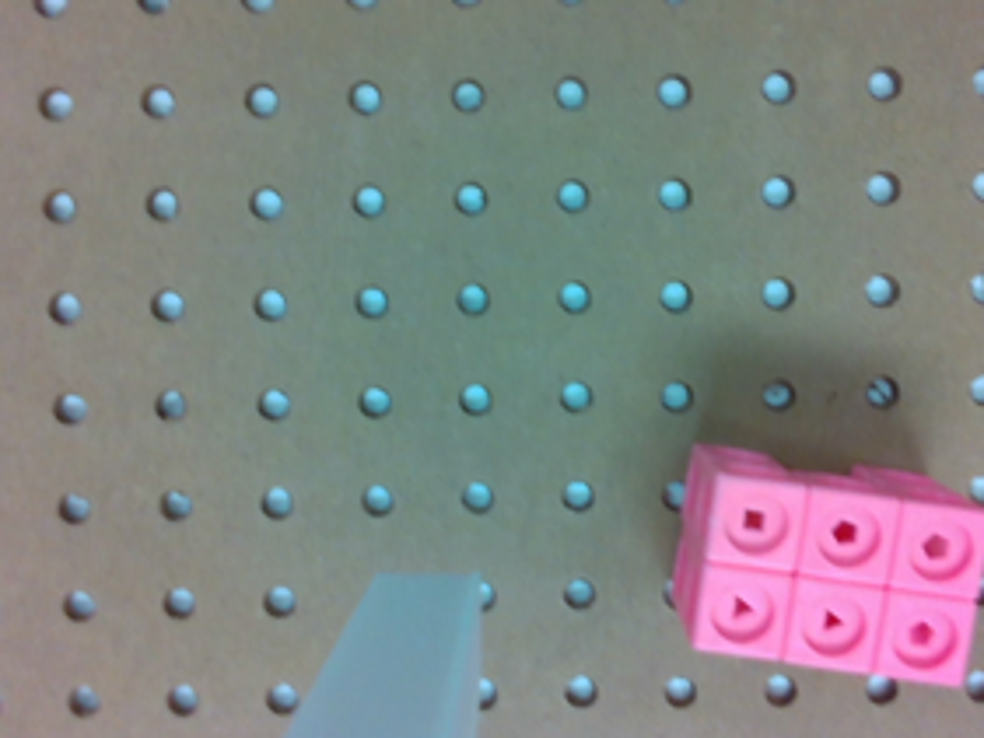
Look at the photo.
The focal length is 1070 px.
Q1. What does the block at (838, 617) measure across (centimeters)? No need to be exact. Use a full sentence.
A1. The width across the block at (838, 617) works out to 2 centimeters.

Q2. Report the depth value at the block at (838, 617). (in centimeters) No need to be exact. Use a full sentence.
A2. The depth of the block at (838, 617) is 23 centimeters.

